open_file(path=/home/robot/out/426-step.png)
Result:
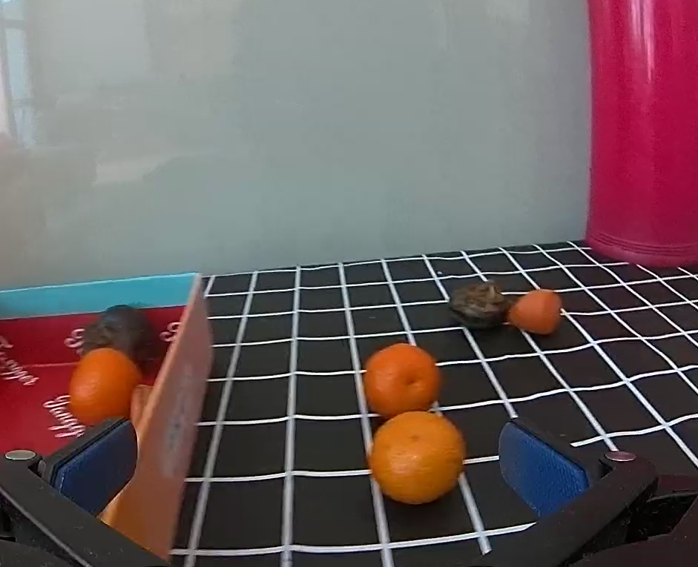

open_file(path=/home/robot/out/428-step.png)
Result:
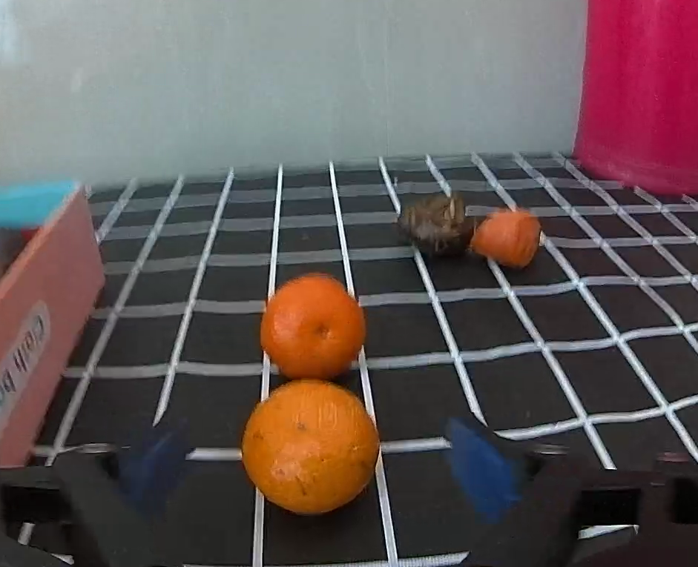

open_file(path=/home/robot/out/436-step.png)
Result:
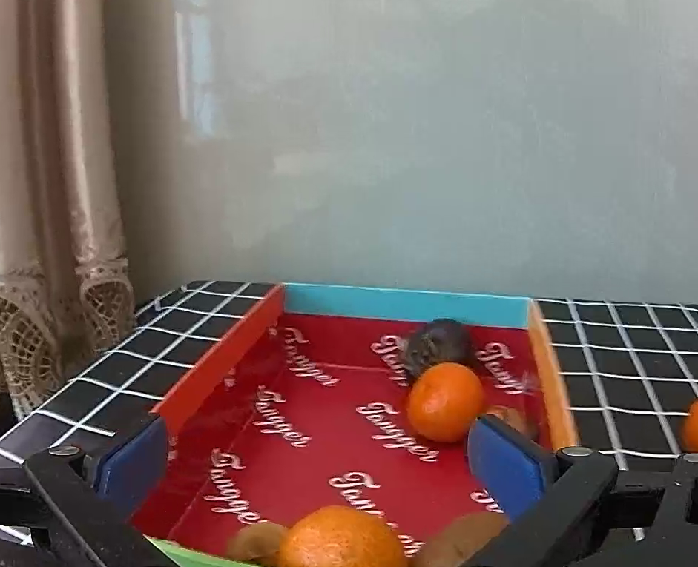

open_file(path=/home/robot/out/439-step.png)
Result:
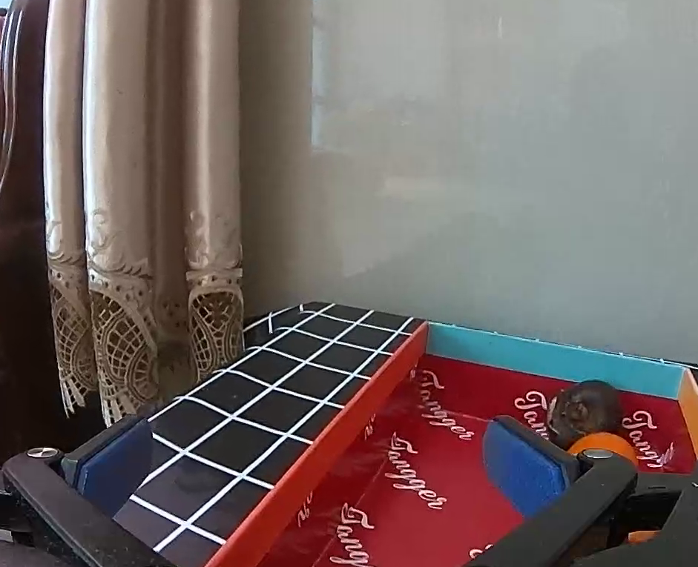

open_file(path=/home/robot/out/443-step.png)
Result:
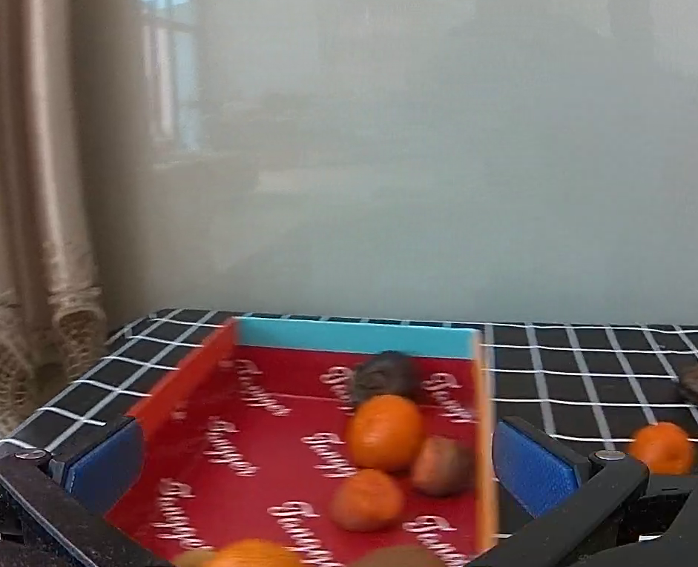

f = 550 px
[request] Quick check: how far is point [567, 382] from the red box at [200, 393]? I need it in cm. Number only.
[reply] 27.1
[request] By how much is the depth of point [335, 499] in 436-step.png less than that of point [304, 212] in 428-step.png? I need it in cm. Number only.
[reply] 11.0
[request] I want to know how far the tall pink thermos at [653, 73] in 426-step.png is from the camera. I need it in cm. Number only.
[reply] 41.9
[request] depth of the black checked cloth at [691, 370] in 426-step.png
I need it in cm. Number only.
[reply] 30.0
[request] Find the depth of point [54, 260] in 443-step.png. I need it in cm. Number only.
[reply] 54.7
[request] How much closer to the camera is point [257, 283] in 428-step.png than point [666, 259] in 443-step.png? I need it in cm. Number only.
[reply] 22.5
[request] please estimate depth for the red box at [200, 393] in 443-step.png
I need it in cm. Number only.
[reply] 33.0
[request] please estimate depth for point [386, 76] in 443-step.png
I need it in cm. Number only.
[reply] 51.9
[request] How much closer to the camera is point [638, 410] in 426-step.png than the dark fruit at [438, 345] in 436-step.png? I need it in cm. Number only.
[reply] 6.8
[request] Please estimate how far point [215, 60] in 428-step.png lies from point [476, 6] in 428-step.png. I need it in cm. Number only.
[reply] 22.6
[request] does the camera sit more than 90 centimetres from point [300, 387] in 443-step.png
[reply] No.
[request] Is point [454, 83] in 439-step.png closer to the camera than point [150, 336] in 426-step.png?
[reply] No.
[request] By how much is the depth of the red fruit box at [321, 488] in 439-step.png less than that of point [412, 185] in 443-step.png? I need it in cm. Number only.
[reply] 33.2
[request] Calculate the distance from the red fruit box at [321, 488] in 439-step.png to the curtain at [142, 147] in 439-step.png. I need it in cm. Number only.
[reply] 40.5
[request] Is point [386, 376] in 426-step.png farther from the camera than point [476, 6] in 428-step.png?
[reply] No.
